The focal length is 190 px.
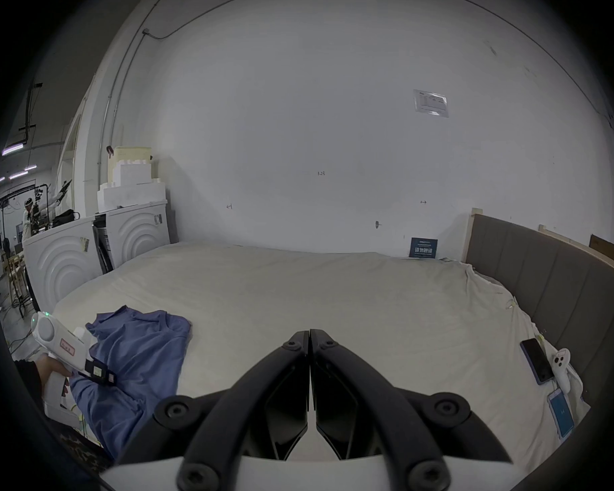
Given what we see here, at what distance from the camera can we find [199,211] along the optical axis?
1.332 m

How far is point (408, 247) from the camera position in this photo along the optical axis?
1034mm

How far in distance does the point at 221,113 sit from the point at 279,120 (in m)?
0.494

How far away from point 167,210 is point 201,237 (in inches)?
19.57

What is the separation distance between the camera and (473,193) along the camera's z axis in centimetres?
83.6

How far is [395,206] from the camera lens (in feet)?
3.268

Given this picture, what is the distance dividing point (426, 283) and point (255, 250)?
36.04 inches

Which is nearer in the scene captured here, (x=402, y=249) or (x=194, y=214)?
(x=402, y=249)

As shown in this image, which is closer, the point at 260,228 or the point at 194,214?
the point at 260,228

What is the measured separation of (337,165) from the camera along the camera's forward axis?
101.8 cm

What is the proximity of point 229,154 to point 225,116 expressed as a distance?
12.21 inches

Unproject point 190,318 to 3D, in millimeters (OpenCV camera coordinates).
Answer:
(-347, 213, 471)

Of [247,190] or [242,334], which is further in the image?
[247,190]

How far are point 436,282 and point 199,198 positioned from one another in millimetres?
1601

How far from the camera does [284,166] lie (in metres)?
1.091

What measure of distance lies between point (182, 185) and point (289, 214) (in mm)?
990

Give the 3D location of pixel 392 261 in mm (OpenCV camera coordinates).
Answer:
(450, 81, 934)

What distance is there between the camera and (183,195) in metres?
1.337

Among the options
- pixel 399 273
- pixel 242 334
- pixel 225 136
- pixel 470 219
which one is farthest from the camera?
pixel 225 136

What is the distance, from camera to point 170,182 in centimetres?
134.7

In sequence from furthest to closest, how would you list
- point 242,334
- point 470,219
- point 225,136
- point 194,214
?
point 194,214
point 225,136
point 470,219
point 242,334

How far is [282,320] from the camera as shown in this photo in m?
0.499

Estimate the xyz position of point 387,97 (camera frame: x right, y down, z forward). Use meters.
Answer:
(0.460, -0.866, 0.827)
